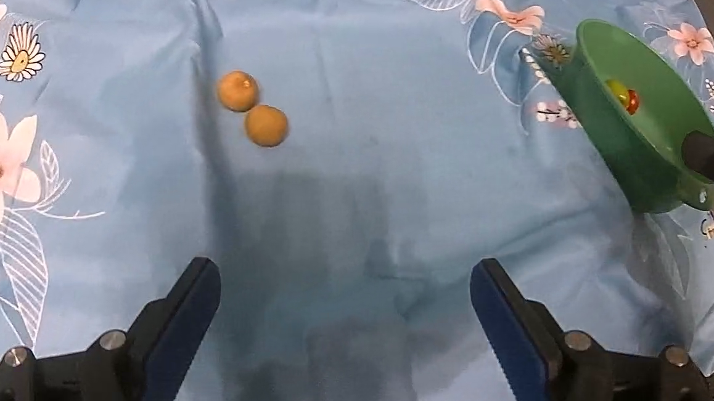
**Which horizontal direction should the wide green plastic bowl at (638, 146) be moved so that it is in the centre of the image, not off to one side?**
left

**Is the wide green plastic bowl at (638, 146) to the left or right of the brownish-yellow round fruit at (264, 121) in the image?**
right

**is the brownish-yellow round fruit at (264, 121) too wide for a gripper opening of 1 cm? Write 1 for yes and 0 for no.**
1

